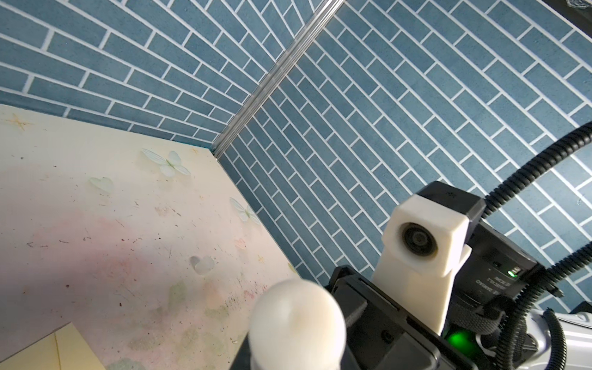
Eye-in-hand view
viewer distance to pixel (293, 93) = 75.6 centimetres
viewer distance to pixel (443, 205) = 11.3 centimetres
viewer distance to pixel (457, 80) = 60.9 centimetres
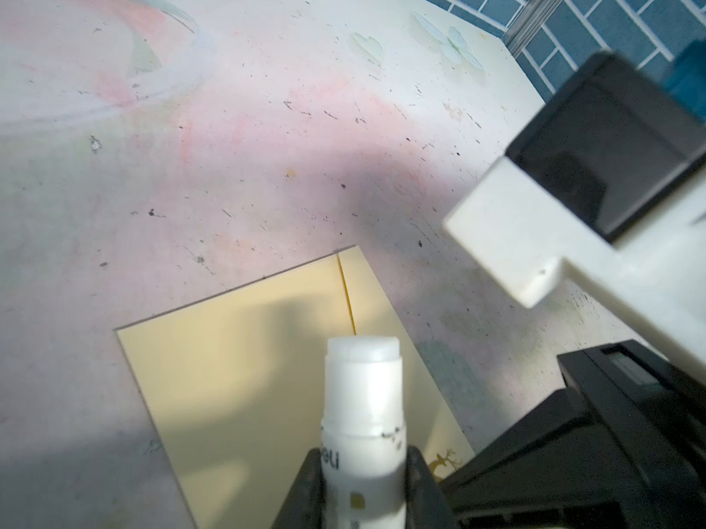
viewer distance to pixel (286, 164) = 17.6 centimetres
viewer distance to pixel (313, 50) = 24.7 centimetres
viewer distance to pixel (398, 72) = 30.2 centimetres
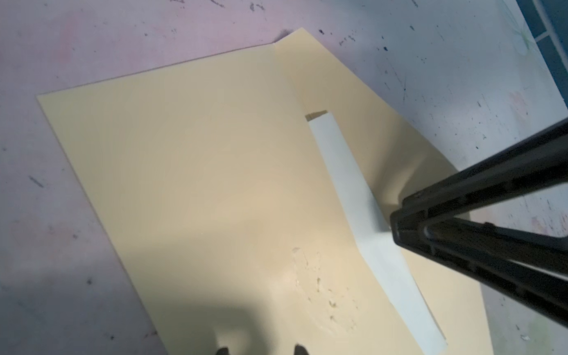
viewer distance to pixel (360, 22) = 21.2 centimetres
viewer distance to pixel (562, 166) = 8.9 centimetres
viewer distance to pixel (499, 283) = 10.9 centimetres
